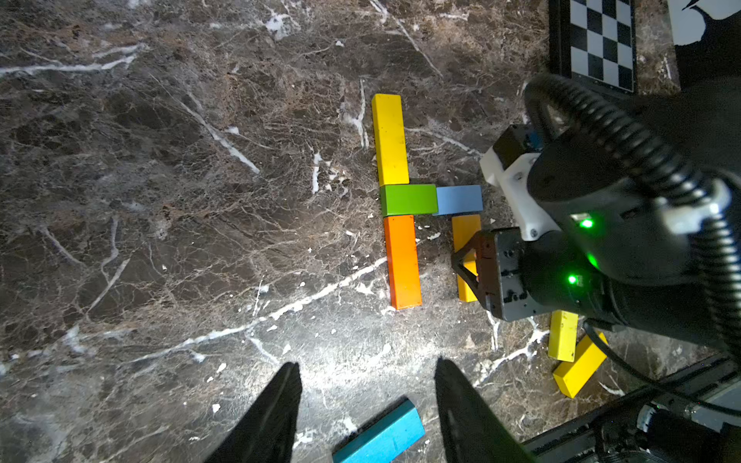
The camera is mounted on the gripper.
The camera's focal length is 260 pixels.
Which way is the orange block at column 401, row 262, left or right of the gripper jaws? right
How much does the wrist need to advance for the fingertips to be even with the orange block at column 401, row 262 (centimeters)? about 16.0 cm
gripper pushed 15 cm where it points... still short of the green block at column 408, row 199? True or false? true
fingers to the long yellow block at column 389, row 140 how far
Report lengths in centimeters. about 22.3 cm
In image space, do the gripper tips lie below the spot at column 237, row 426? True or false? false
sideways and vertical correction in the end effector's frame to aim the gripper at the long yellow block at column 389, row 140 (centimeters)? 2.6 cm right, then 3.9 cm up
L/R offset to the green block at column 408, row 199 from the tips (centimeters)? 4.6 cm right
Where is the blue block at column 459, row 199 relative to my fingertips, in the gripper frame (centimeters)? 10.8 cm right, then 2.0 cm down, then 21.2 cm forward
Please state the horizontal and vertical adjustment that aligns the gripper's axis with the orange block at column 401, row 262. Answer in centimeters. 3.8 cm right, then 6.4 cm down
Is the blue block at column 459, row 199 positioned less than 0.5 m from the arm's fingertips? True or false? true
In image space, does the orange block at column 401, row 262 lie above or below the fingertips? above
